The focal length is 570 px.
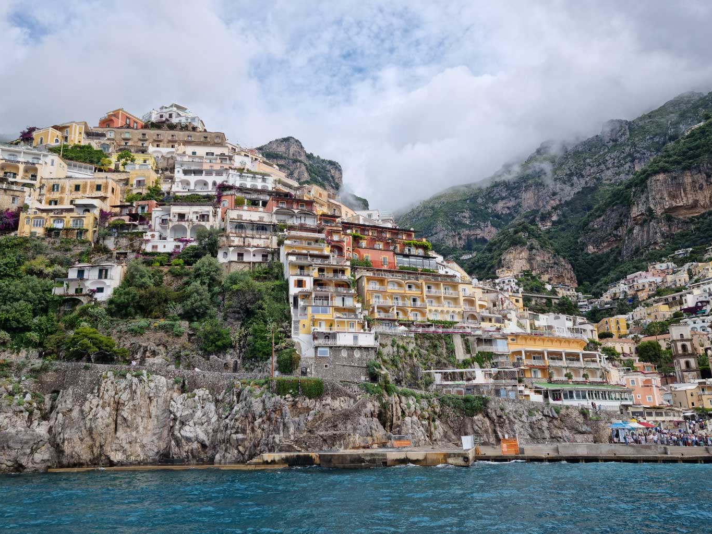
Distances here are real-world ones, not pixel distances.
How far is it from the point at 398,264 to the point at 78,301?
110 ft

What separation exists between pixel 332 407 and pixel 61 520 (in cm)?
2076

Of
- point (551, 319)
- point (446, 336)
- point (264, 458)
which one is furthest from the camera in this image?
point (551, 319)

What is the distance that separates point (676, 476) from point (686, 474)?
4.24 ft

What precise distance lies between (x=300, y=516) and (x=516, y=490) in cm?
1194

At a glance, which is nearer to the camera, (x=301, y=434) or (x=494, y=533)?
(x=494, y=533)

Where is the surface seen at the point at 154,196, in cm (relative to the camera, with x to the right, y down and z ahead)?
(-2555, -890, 7213)

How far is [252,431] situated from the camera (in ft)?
130

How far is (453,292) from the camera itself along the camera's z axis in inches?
2485

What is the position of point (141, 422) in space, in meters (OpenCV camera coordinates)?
(-15.10, 10.94, 40.04)

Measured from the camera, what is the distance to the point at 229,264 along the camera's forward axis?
5897 centimetres

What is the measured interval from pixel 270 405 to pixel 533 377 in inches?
1175

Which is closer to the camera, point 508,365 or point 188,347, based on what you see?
point 188,347

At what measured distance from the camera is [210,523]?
22.5 m

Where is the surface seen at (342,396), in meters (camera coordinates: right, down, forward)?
(-0.99, 9.55, 41.81)

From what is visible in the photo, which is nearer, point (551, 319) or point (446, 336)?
point (446, 336)

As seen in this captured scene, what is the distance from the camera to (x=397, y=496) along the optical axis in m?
27.3

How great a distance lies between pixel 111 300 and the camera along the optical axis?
167ft

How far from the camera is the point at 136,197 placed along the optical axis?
233ft

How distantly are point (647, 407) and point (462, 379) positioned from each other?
22777mm

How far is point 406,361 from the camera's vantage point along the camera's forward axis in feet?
168

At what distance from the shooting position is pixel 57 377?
4083 centimetres

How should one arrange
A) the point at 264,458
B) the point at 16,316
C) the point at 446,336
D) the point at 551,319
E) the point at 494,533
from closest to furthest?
the point at 494,533
the point at 264,458
the point at 16,316
the point at 446,336
the point at 551,319
